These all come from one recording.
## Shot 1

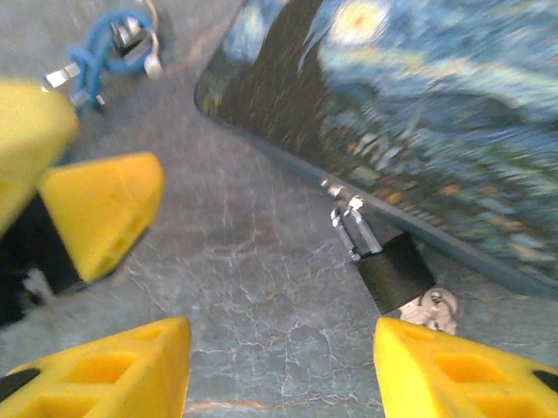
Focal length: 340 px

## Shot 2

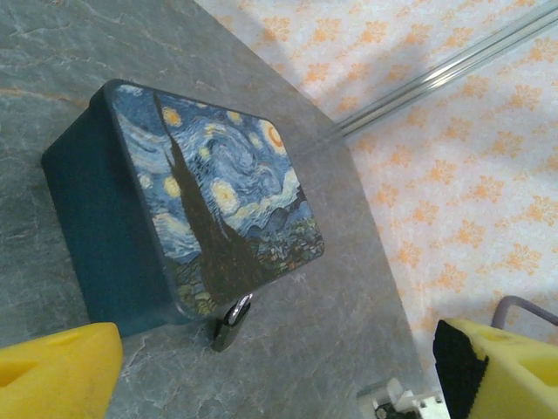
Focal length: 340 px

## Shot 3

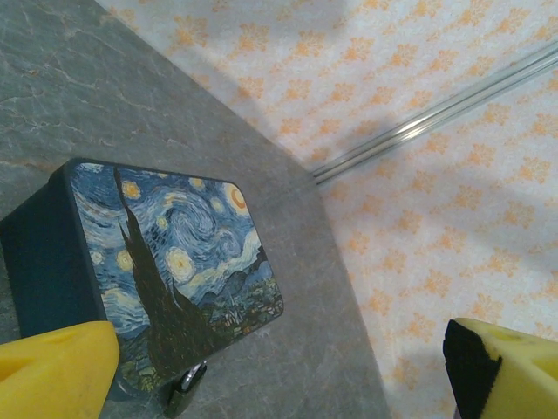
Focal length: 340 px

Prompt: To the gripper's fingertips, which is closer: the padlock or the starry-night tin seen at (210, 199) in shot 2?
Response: the starry-night tin

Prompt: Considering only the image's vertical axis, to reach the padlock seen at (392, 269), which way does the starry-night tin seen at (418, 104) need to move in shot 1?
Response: down

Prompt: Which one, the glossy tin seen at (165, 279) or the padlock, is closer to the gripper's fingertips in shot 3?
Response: the glossy tin

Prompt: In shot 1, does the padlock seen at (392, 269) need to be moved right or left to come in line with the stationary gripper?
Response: left

